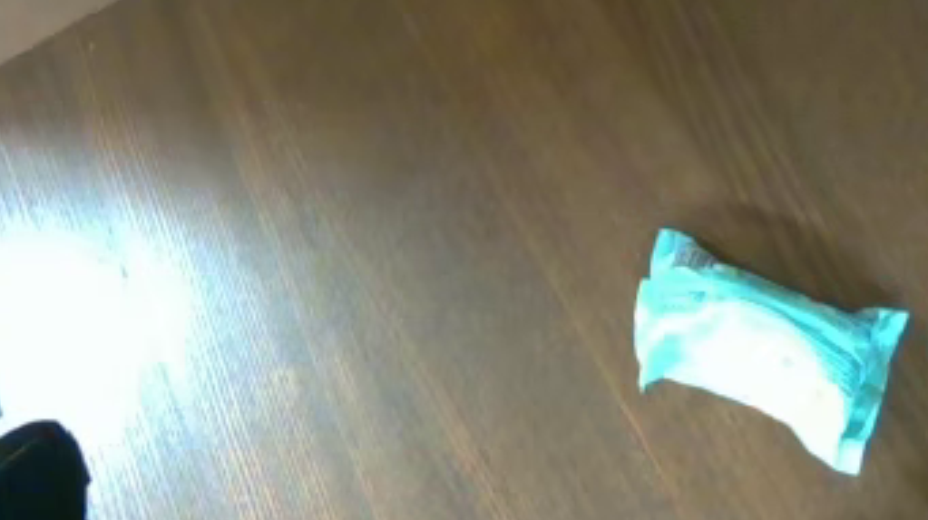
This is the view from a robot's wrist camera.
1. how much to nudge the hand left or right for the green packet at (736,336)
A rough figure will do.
7cm right
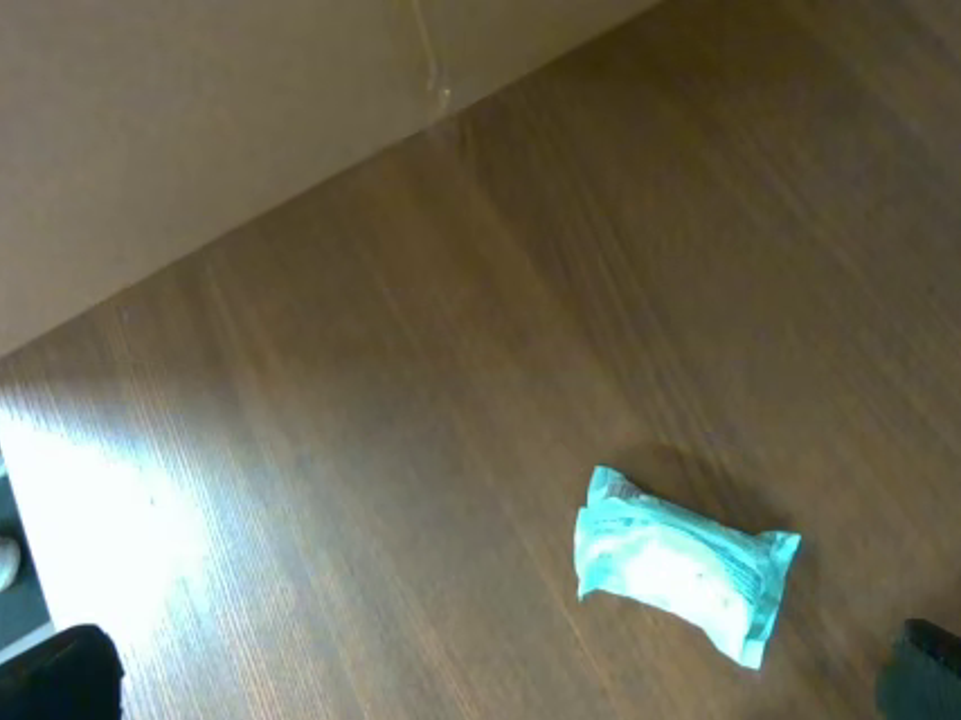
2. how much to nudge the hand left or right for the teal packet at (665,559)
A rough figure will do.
7cm right
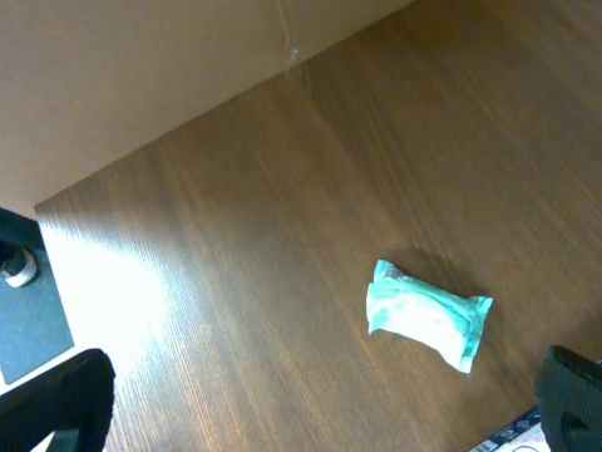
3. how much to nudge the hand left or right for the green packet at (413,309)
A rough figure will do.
7cm right
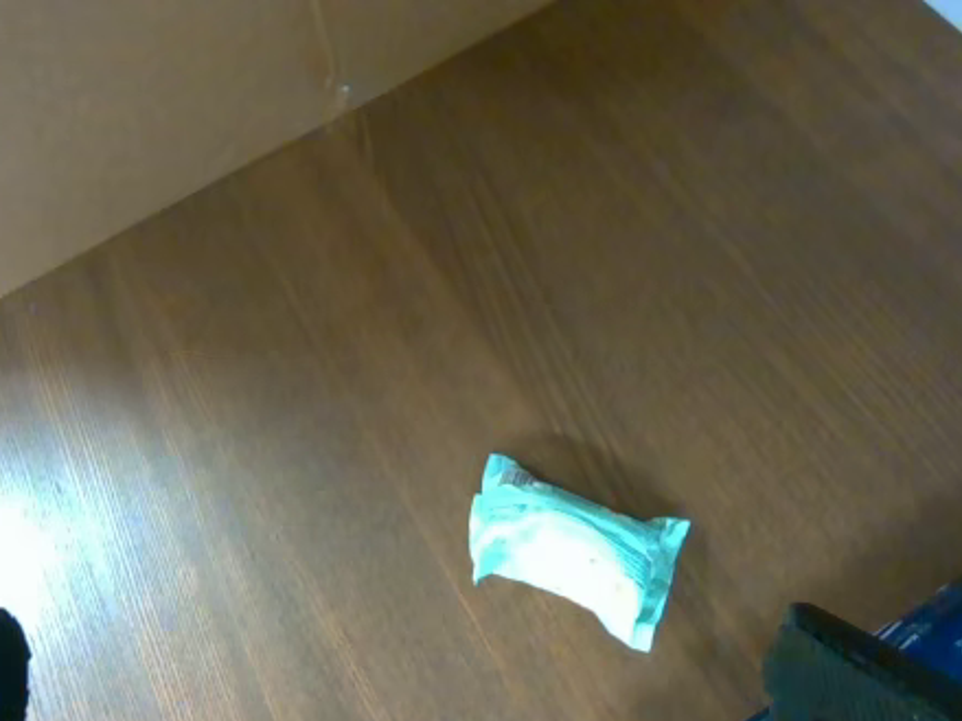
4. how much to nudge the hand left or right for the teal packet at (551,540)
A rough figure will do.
7cm right
